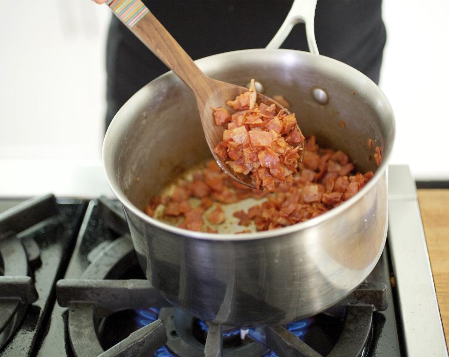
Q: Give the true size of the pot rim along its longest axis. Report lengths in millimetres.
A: 200 mm
